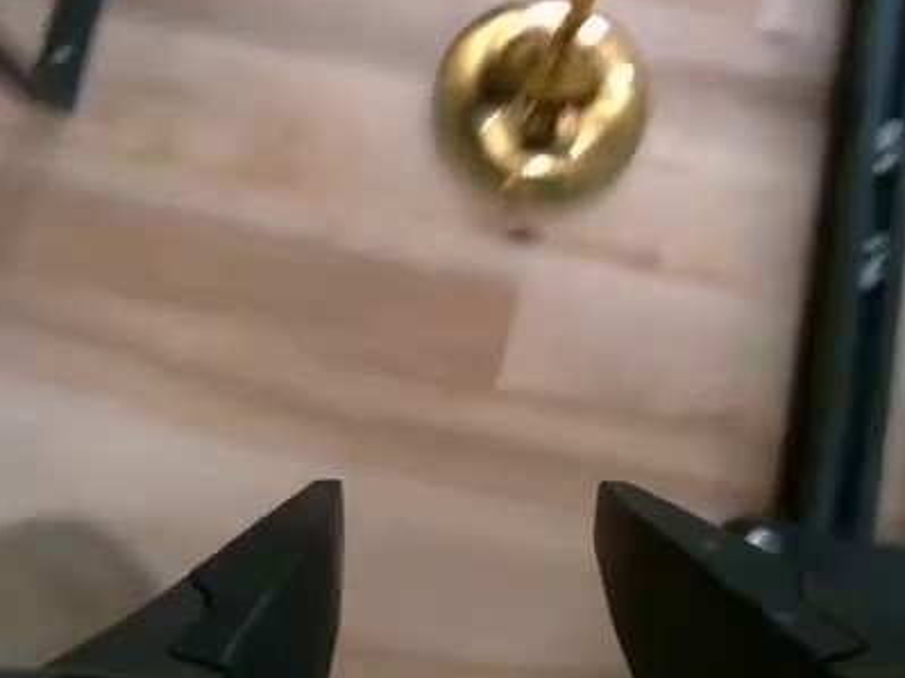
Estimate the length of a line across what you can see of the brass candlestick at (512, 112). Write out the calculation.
True size ≈ 6.6 cm
Edge pixels: (441, 141), (637, 63)
Apparent size = √((637 − 441)² + (141 − 63)²) = 211 px
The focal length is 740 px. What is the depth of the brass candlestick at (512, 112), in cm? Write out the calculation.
Depth = focal length × true size ÷ apparent size = 740 × 6.6 ÷ 211 = 23.1 cm
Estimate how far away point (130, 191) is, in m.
0.23
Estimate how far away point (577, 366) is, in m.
0.23
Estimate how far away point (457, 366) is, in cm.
22.7
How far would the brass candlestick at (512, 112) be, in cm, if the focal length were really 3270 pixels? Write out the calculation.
Depth = focal length × true size ÷ apparent size = 3270 × 6.6 ÷ 211 = 102.3 cm
